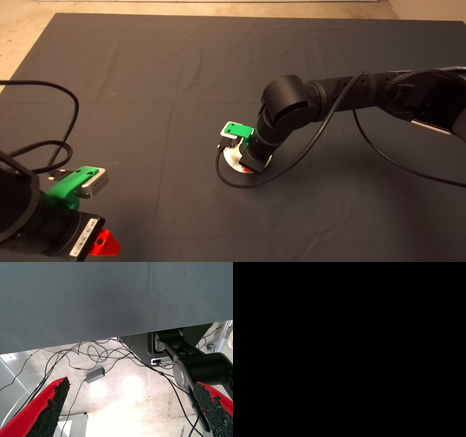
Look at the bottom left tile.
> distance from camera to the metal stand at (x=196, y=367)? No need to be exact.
About 20in.
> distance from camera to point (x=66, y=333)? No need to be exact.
About 9in.
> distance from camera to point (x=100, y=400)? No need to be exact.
About 69in.
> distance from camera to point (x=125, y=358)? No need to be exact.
About 55in.
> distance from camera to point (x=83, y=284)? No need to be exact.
About 7in.
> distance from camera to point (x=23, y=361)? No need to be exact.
About 53in.
